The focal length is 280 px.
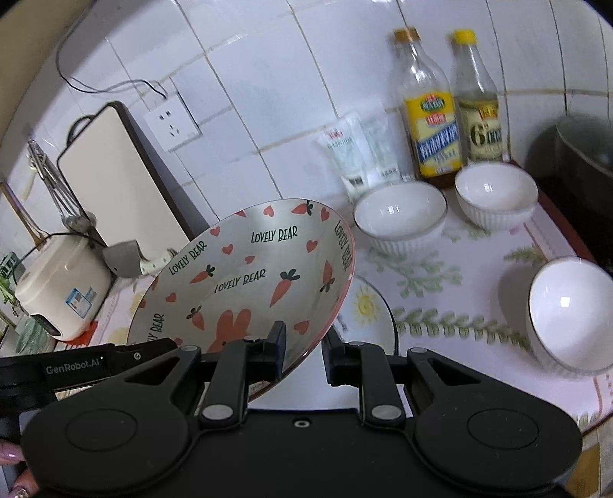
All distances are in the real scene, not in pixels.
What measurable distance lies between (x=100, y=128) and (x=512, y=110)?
77.1cm

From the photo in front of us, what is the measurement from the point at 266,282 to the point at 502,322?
9.41 inches

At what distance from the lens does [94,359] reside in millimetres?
120

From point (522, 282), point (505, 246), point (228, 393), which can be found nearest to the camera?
point (228, 393)

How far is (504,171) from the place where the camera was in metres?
0.311

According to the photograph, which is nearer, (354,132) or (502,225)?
(502,225)

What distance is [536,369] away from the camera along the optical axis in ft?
0.613

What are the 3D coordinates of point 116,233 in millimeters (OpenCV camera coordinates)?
(-449, -77, 581)

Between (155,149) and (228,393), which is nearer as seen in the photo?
(228,393)

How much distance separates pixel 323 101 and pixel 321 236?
0.314m

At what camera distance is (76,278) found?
537mm

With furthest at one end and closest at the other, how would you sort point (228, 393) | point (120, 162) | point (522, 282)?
point (120, 162) > point (522, 282) > point (228, 393)

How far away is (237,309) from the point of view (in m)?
0.208

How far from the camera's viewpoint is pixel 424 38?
0.294 m

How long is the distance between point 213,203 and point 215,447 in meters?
0.569

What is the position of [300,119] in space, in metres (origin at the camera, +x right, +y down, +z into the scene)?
(-0.003, -0.241, 0.425)

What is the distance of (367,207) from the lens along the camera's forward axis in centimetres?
37.2

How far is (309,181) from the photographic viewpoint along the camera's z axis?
509 millimetres

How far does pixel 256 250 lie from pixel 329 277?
8.8cm

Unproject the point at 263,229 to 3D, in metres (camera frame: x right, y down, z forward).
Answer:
(-0.033, -0.031, 0.241)

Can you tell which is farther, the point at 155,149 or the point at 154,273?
the point at 154,273

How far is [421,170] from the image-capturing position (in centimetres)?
40.6

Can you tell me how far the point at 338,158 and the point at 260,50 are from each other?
0.217 meters
